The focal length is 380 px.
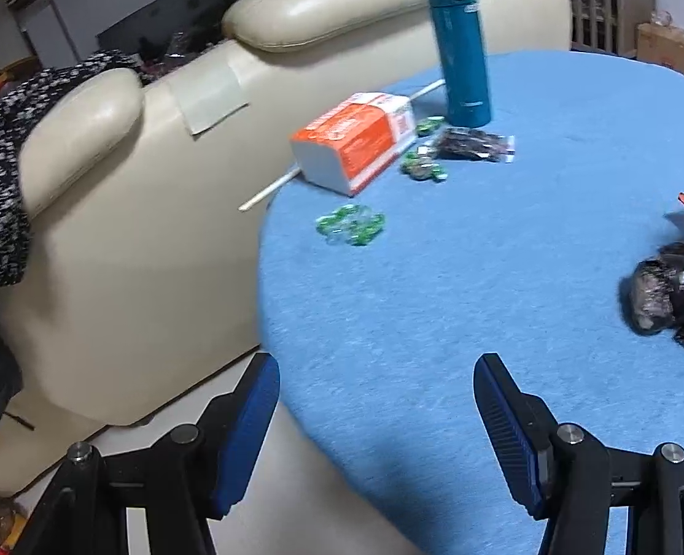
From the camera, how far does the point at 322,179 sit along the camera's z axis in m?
0.44

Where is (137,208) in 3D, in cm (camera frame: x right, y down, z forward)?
(-34.6, -11.2, 56.1)

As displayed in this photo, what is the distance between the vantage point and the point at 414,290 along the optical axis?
1.030 feet

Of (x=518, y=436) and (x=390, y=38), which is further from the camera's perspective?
(x=390, y=38)

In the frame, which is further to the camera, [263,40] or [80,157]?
[263,40]

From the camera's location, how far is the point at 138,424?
3.317 ft

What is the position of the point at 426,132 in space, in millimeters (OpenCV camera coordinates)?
(109, -191, 459)

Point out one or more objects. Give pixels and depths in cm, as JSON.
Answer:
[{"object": "teal bottle", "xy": [459, 44], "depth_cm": 37.1}, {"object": "sofa", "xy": [142, 223], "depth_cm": 58.1}]

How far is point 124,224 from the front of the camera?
56.4 cm

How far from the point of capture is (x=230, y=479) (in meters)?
0.07

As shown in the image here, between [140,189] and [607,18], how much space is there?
215.8cm

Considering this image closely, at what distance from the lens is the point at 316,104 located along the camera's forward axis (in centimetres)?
60.5

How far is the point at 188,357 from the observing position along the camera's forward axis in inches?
33.84

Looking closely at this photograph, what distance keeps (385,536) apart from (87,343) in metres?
0.75

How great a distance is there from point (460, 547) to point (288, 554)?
2.365 feet

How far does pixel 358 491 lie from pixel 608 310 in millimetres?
229

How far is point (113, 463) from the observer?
7.1 cm

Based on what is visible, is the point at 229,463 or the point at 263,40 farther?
the point at 263,40
